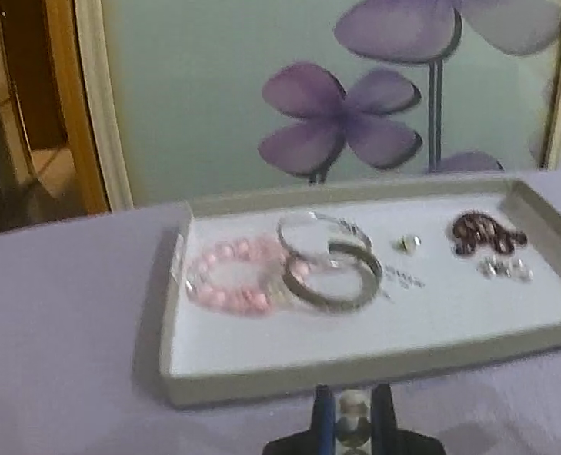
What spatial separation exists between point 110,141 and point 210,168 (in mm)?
177

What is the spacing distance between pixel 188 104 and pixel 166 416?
589 millimetres

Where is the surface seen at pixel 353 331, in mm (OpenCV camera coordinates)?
(44, 63, 278)

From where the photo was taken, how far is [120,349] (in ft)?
0.925

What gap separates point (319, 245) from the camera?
1.183 feet

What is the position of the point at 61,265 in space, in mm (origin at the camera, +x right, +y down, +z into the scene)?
(-190, 27, 376)

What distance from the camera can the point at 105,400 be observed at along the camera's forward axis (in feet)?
0.809

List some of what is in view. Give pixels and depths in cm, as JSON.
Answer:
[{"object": "tray", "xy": [400, 360], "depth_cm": 23.0}]

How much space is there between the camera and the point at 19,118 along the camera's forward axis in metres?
2.528

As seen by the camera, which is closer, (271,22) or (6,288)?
(6,288)

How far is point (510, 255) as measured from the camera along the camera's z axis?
1.102 feet

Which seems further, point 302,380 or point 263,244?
point 263,244

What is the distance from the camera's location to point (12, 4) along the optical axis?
7.746 feet

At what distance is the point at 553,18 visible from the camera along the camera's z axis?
2.299 feet

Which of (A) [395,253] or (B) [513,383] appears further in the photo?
(A) [395,253]

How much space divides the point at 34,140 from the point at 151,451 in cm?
315.7

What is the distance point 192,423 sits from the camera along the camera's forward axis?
230 millimetres

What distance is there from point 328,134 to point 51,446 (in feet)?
2.182
